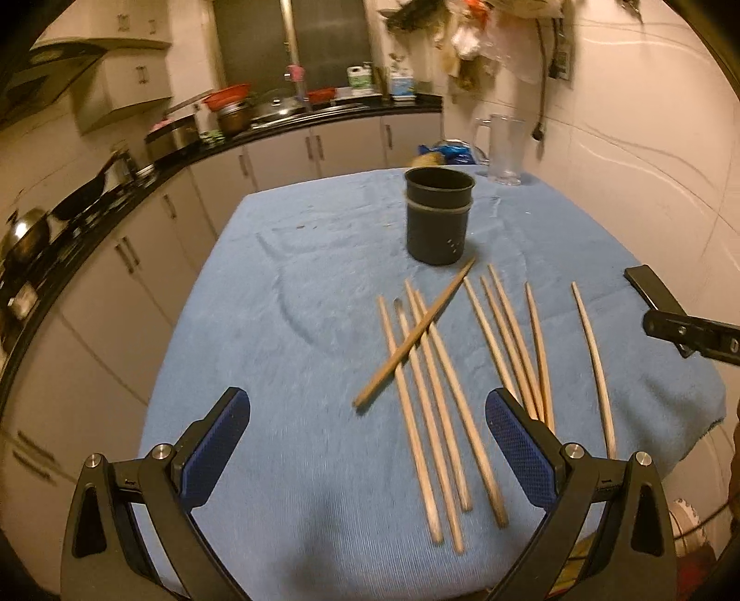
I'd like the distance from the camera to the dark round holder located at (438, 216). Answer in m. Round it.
0.28 m.
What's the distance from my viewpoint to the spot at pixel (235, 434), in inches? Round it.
4 in.
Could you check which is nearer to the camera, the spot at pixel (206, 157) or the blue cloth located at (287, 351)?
The blue cloth located at (287, 351).
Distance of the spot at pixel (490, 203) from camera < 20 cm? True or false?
False.
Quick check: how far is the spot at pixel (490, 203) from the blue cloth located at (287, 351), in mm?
412 mm.
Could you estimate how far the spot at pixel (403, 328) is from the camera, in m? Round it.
0.26 m.
